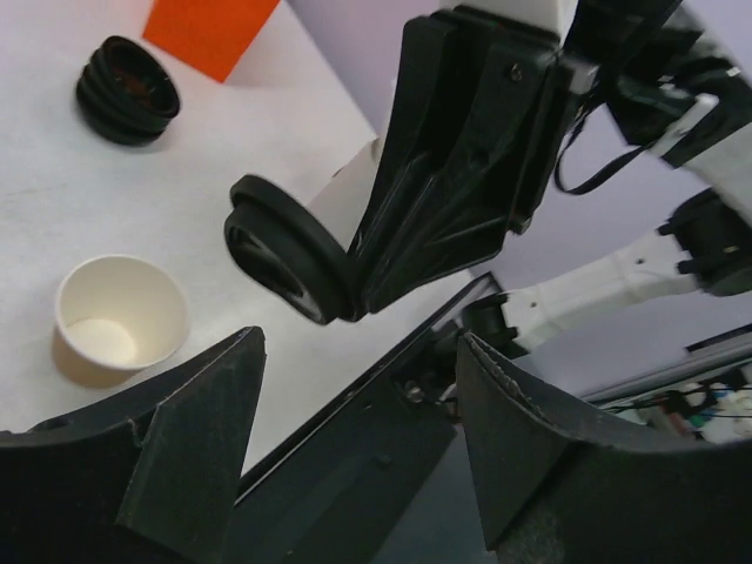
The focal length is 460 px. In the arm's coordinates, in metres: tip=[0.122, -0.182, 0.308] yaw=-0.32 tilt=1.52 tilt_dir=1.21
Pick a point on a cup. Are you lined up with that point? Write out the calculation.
Cup: pixel (121, 310)
Going straight down, the gripper lands at: (115, 488)
Gap right in the picture ≈ -0.042 m
Gap up in the picture ≈ 0.134 m
Picture right, in the arm's axes = (cos(yaw), sin(yaw)) = (cos(-0.32), sin(-0.32)) = (0.949, -0.315)
Picture up, in the arm's axes = (-sin(yaw), cos(yaw)) = (0.315, 0.949)
Move = gap right × picture right + gap up × picture up = -0.042 × (0.949, -0.315) + 0.134 × (0.315, 0.949) = (0.002, 0.140) m
Goal = tip + move = (0.122, -0.182) + (0.002, 0.140) = (0.124, -0.042) m
Length of the move = √(0.002² + 0.140²) = 0.140 m
Lined up (within 0.02 m)? 0.140 ≥ 0.02, so no
